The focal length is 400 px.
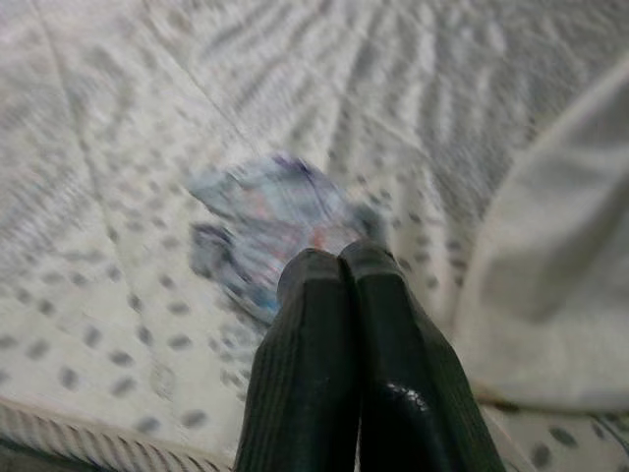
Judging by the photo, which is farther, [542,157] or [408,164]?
[408,164]

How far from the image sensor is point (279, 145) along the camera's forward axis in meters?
0.27

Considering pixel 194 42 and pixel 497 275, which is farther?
pixel 194 42

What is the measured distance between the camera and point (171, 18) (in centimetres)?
44.5

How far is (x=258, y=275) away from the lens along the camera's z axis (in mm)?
189

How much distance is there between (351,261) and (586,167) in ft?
0.36

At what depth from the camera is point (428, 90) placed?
1.115 feet

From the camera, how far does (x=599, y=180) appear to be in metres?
0.14

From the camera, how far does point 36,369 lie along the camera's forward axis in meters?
0.16

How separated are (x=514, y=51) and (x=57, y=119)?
42.3cm

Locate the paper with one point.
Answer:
[270, 221]

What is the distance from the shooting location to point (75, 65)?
1.163ft

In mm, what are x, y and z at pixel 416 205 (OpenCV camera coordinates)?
(59, -16, 232)

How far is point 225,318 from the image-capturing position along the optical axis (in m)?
0.17

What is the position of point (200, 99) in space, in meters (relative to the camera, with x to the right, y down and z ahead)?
(-0.088, -0.105, 0.315)

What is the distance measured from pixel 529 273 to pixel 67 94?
344mm

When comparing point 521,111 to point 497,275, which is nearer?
point 497,275

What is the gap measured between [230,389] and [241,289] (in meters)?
0.05
